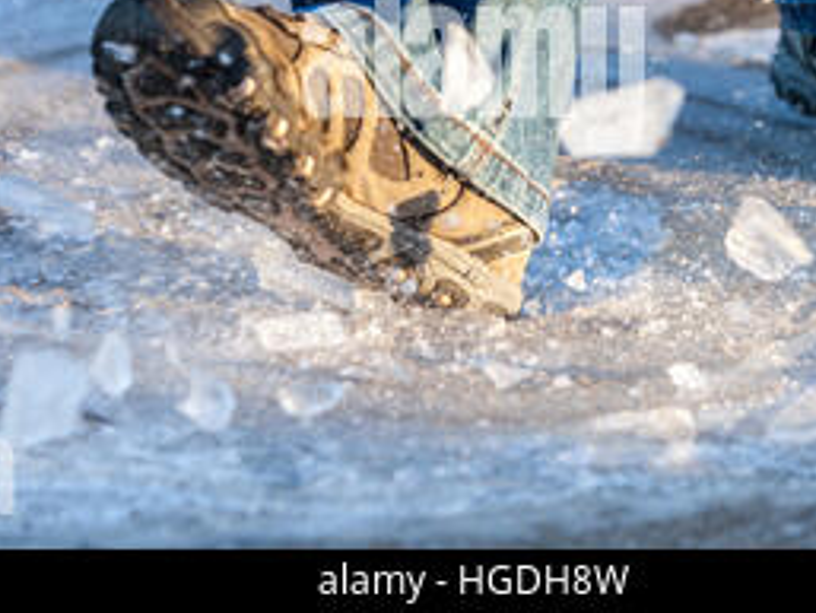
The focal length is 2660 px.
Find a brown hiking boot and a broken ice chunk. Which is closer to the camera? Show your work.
Brown hiking boot: at (300, 144), depth ≈ 133.2 cm
Broken ice chunk: at (623, 122), depth ≈ 177.1 cm
Compare the depths: 133.2 < 177.1
Closer: brown hiking boot
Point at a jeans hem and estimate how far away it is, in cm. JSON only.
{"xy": [439, 119], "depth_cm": 141.5}
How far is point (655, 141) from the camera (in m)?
1.772
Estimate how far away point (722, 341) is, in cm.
144.2
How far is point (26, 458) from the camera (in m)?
1.278
